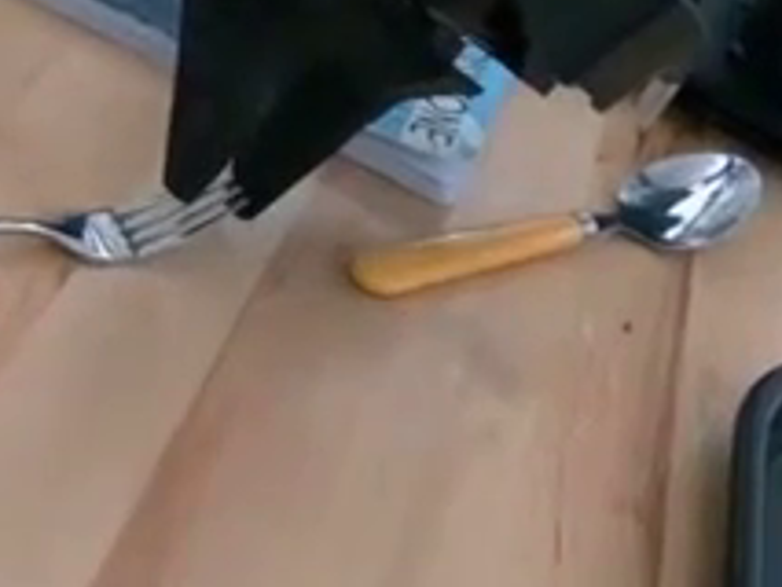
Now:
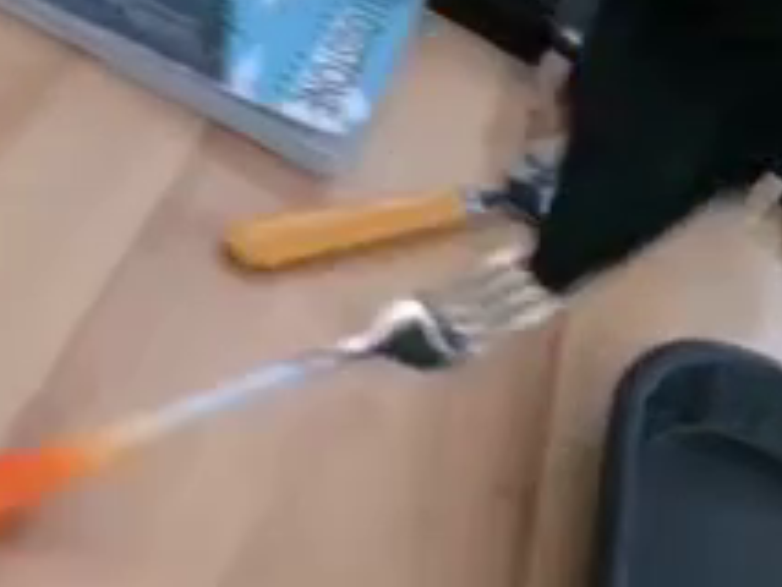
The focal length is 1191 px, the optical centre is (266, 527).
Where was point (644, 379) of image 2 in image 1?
[767, 400]
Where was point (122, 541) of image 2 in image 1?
[268, 567]
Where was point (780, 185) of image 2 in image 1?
out of view
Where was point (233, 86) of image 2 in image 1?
hidden
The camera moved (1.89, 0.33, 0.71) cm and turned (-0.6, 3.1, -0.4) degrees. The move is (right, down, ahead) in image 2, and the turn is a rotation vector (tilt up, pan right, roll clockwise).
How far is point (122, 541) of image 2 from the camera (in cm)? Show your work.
Same point in image 1: (268, 567)
Lens distortion: small
Without the rotation = (268, 567) rotated by (0.6, -3.1, 0.4) degrees = (203, 554)
Parallax in x = 203 - 122 = 81 px
Pixels from centre = 203 - 266 = -63 px
Depth = (focal length × move right - pixels from centre × move ahead) / parallax = (1191 × 1.89 - (-63) × 0.71) / 81 = (2250.99 - (-44.73)) / 81 = 2295.72 / 81 = 28.3 cm
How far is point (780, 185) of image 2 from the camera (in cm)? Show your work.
Same point in image 1: out of view, so can't triangulate
Estimated depth ≈ 50.3 cm
